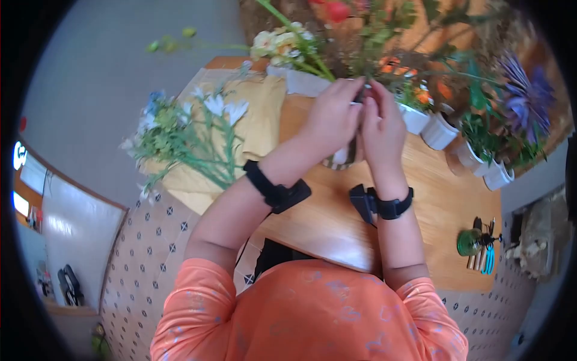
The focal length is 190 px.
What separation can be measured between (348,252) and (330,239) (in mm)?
51

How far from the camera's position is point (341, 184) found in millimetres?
441

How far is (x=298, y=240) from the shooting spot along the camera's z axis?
385mm

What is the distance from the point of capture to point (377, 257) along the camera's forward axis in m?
0.37

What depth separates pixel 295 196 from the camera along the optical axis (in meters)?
0.29

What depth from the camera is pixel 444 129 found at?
379 millimetres

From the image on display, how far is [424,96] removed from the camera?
1.262 ft

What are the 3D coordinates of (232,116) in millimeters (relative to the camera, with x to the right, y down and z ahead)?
(-172, -163, 453)

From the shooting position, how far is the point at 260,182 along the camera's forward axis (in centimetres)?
23.8

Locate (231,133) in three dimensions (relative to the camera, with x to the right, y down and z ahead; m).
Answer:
(-0.174, -0.116, 0.455)

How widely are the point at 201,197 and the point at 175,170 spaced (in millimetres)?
132

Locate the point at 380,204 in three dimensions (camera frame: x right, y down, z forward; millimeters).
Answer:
(127, 41, 265)

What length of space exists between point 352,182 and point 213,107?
436mm

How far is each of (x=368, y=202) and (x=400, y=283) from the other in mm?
157

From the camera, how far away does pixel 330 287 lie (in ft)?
0.75

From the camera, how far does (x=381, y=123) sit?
212mm
